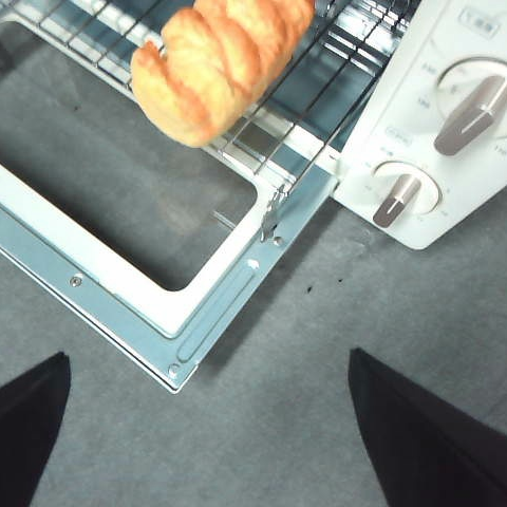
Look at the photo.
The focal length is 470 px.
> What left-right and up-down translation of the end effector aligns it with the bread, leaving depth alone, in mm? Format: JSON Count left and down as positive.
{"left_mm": -8, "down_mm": -81}
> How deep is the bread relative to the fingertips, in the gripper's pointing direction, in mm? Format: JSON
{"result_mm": 148}
